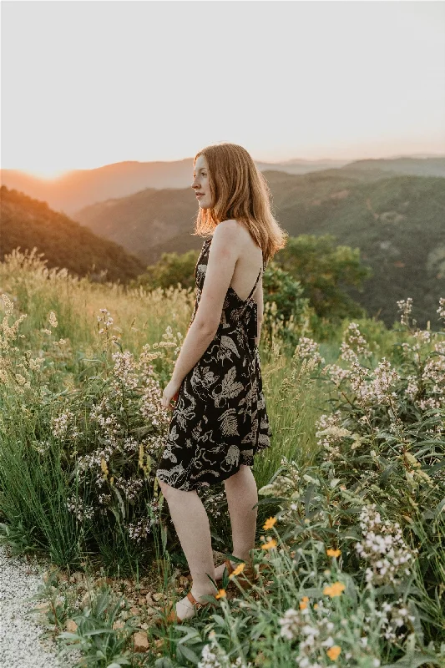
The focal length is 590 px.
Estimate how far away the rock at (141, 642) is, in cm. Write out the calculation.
Opposite edges: (140, 631), (140, 651)
Actual span ≈ 8.1 cm
Span in pixels = 651 − 631 = 20 px
Depth = focal length × actual span / span in pixels = 590 × 8.1 / 20 = 238.9 cm
